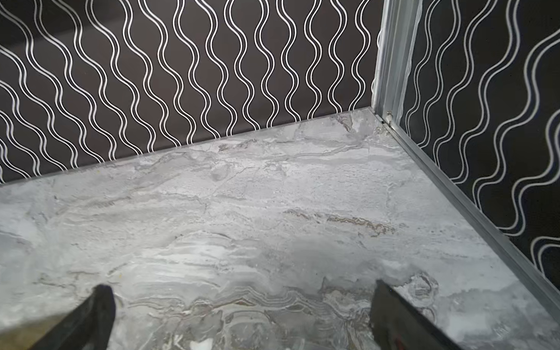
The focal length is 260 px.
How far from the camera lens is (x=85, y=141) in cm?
45.5

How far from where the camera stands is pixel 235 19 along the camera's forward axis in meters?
0.39

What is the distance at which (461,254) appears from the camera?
0.29 metres

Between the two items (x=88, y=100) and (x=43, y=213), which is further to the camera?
(x=88, y=100)

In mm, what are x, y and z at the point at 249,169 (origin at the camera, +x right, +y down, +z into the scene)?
(-51, -9, 403)

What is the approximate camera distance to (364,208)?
0.34 metres

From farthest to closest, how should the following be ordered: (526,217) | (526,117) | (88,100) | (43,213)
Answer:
1. (88,100)
2. (43,213)
3. (526,217)
4. (526,117)

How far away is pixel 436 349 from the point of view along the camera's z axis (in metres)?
0.08

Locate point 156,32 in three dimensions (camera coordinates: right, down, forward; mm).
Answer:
(-198, -213, 372)

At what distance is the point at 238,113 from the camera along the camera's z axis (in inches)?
18.96

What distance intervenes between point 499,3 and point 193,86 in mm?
407

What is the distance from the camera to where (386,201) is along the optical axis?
0.34m

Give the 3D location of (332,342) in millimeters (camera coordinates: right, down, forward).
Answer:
(43, 135, 245)

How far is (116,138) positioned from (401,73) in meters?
0.54

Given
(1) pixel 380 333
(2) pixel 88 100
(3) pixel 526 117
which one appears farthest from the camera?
(2) pixel 88 100

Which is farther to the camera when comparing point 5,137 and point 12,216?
point 5,137

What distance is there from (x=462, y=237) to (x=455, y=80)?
0.633 feet

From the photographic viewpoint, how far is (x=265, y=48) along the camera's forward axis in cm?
42.0

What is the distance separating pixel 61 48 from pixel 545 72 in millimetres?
606

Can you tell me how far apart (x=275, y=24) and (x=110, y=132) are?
35.8 centimetres

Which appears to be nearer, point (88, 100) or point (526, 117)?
point (526, 117)

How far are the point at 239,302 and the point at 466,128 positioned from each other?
0.35 metres

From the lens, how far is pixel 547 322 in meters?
0.25
